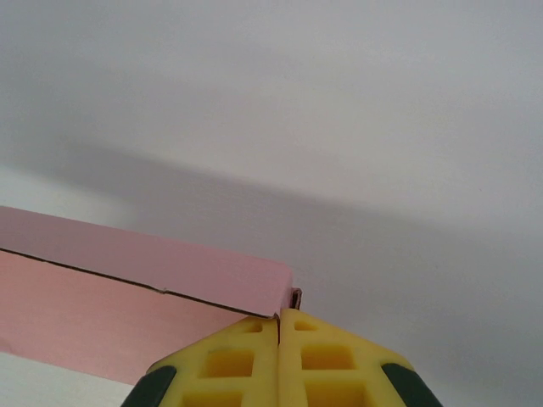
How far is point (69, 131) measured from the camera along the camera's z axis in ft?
0.89

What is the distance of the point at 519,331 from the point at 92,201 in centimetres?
29.2

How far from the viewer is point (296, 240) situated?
22.1cm

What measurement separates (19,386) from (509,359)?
288 mm

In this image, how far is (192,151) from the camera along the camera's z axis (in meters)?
0.26

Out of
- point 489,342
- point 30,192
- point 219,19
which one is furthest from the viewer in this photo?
point 219,19

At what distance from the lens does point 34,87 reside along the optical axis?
293 millimetres

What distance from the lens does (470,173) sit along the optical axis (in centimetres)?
23.0

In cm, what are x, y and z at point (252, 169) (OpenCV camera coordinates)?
(-1.5, -2.5, 24.5)

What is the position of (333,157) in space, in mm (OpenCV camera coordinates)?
(44, -33, 243)

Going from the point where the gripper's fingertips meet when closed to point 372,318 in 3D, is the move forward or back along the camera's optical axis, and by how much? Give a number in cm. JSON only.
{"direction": "forward", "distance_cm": 10.6}

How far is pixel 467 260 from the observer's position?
0.681ft

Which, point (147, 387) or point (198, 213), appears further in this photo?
point (198, 213)

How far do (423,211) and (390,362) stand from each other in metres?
0.18

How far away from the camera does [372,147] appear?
0.24 meters

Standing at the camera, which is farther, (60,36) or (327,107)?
(60,36)

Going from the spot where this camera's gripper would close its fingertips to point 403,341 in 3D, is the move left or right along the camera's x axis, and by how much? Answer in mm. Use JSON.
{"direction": "right", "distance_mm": 75}

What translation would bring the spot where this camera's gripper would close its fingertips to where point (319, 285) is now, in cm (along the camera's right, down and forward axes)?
(2.8, 1.6, 11.5)

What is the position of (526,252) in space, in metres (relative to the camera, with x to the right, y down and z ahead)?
(0.159, 0.031, 0.207)

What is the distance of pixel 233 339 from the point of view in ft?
0.24

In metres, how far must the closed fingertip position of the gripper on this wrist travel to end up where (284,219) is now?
0.14

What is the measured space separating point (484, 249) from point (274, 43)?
231 mm

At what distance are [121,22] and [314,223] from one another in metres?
0.27

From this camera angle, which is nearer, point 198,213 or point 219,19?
point 198,213

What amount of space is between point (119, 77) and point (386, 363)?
31.0cm

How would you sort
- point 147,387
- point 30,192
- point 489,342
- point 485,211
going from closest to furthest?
point 147,387 → point 489,342 → point 485,211 → point 30,192

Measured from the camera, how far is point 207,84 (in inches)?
10.98
